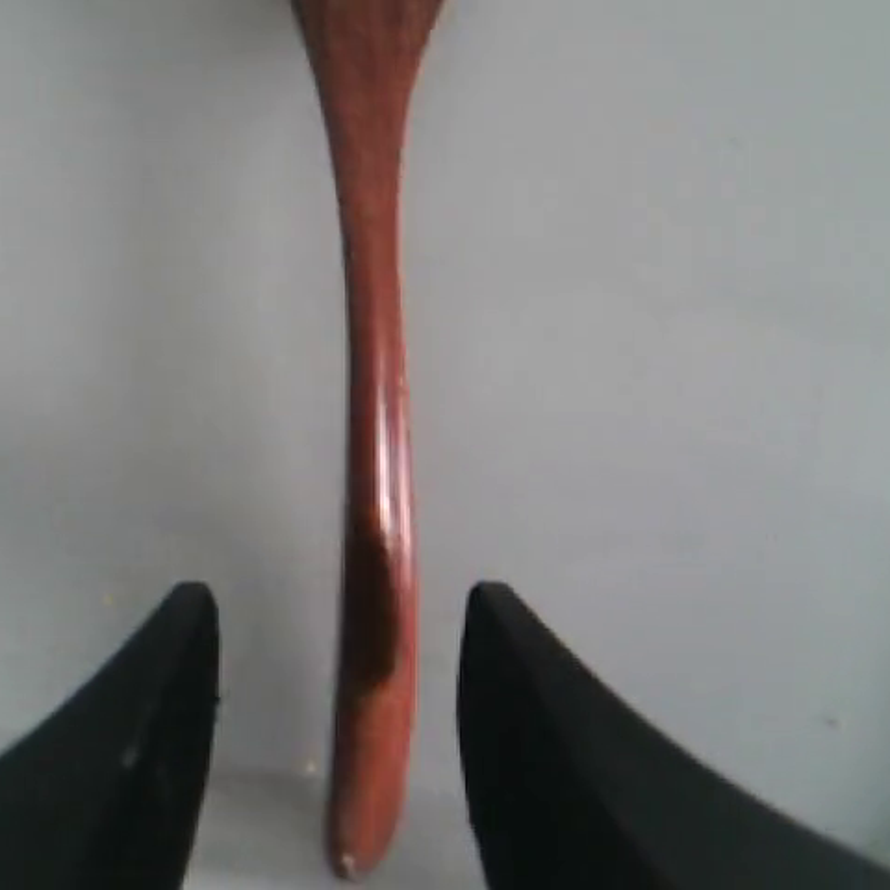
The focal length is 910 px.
How far above or below the gripper's pointing line is the wooden spoon in the wrist camera image, in inches? Round it. Count up as positive.

3

Still short of the wooden spoon after the jaws advance 0.8 in straight ahead? Reply YES or NO.

YES

